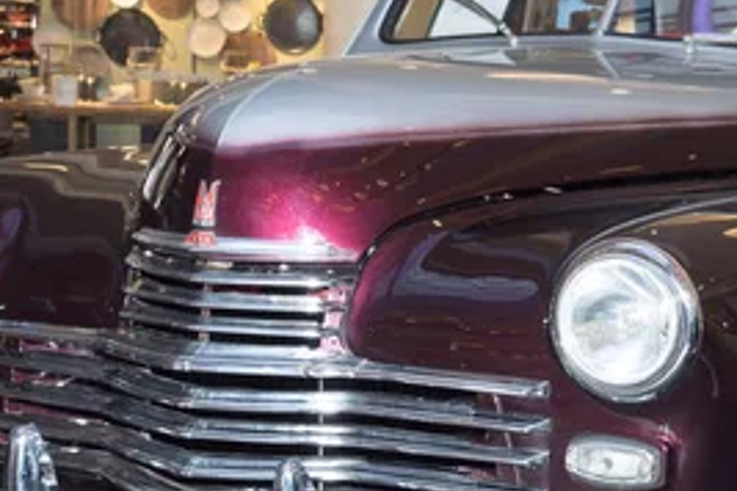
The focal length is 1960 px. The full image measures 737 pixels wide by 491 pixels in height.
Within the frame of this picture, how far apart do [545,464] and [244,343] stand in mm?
548

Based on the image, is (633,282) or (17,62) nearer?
(633,282)

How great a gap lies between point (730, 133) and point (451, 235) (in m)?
0.73

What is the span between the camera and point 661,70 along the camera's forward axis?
4026 mm

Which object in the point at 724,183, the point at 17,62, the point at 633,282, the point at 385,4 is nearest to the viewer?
the point at 633,282

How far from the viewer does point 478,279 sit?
3.13 m

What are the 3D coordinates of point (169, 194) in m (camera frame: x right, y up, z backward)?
(-0.35, 0.09, -3.45)

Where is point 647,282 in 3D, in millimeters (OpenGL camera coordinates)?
(424, -56, -2960)

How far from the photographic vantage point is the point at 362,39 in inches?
192

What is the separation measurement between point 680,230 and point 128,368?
972 mm

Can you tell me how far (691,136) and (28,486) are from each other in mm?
1344

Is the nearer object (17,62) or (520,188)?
(520,188)

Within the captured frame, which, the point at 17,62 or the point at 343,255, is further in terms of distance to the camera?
the point at 17,62

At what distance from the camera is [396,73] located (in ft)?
12.2

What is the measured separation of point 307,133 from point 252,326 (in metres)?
0.36

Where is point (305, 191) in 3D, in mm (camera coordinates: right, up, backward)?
(-104, 89, -3258)

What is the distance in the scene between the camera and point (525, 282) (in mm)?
3093

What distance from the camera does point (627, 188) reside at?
11.3 feet

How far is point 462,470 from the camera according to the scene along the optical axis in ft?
10.1

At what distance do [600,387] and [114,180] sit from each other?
1.39 m

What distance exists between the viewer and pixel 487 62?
13.5 feet

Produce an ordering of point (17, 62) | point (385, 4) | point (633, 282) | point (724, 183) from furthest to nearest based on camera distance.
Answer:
point (17, 62) > point (385, 4) > point (724, 183) > point (633, 282)

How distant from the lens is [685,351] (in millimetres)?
2913
